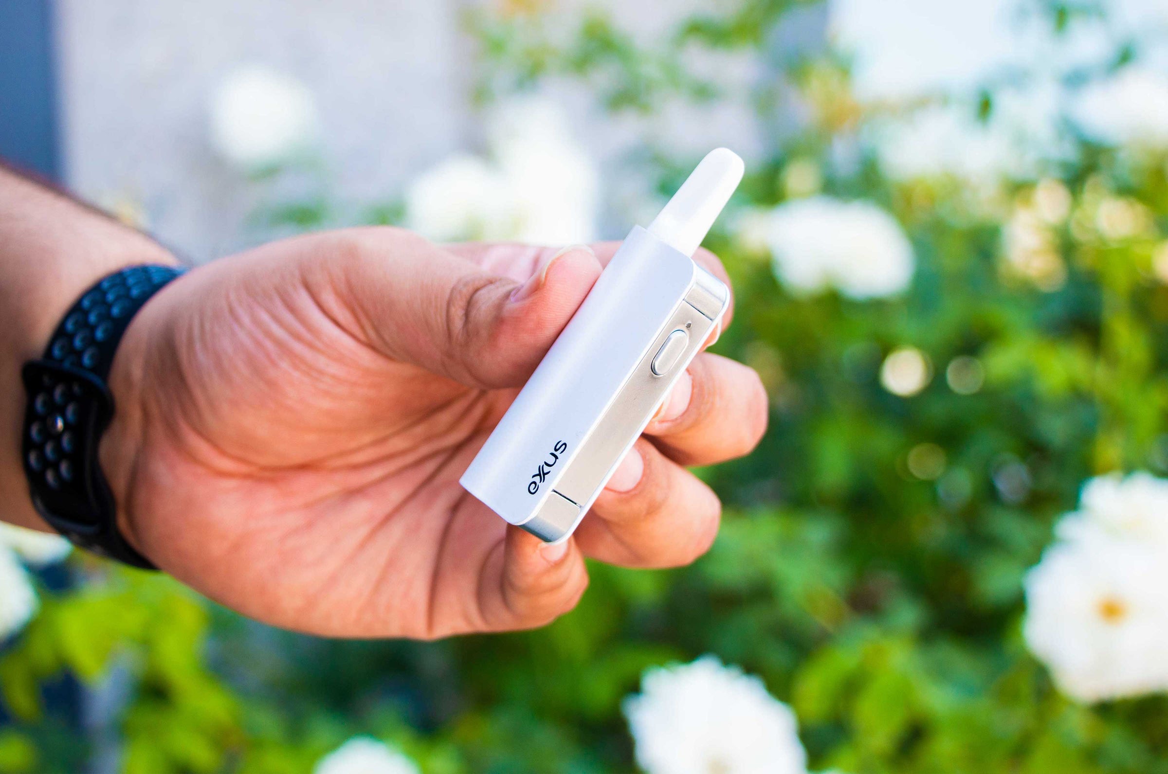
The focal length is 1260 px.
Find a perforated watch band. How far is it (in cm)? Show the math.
Location: (82, 411)
Opposite edges: (65, 535), (100, 280)
Span in pixels = √((100 - 65)² + (535 - 280)²) = 257 px
True span ≈ 6.8 cm
Distance from the camera = focal length × true span / span in pixels = 1260 × 6.8 / 257 = 33.3 cm
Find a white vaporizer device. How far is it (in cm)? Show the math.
Location: (608, 366)
Opposite edges: (509, 520), (740, 159)
Span in pixels = √((740 - 509)² + (520 - 159)²) = 429 px
True span ≈ 8.7 cm
Distance from the camera = focal length × true span / span in pixels = 1260 × 8.7 / 429 = 25.6 cm
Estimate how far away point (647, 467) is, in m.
0.282
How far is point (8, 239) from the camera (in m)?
0.347
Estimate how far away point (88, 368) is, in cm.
33.4
